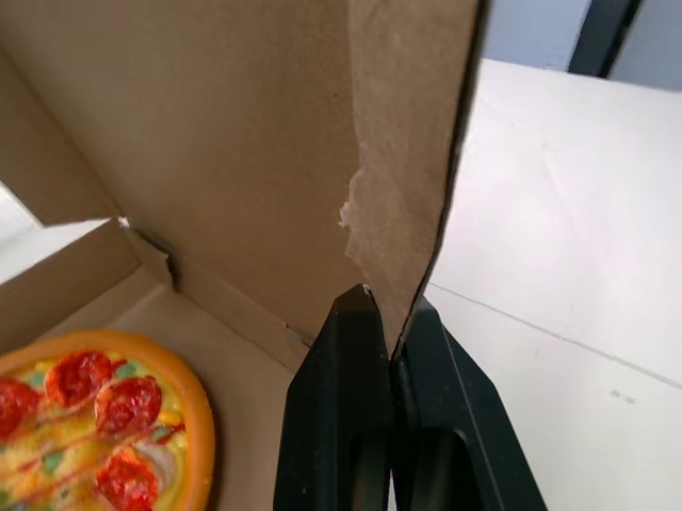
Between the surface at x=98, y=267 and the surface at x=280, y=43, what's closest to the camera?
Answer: Between the surface at x=98, y=267 and the surface at x=280, y=43, the lens is nearest to the surface at x=280, y=43.
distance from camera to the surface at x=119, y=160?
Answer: Along the camera's viewing axis, the surface at x=119, y=160 is 20.4cm out.
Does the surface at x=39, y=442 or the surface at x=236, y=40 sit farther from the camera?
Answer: Between the surface at x=39, y=442 and the surface at x=236, y=40, the more distant from the lens is the surface at x=39, y=442.
